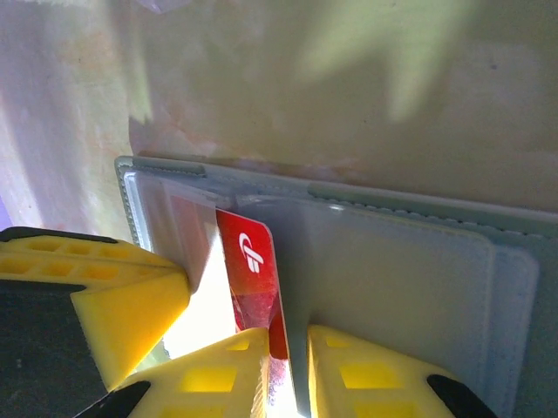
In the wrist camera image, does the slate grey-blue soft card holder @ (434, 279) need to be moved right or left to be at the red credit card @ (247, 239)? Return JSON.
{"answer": "left"}
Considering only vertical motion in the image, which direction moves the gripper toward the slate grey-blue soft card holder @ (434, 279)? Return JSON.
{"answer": "up"}
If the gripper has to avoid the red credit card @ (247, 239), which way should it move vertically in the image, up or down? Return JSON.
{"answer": "down"}
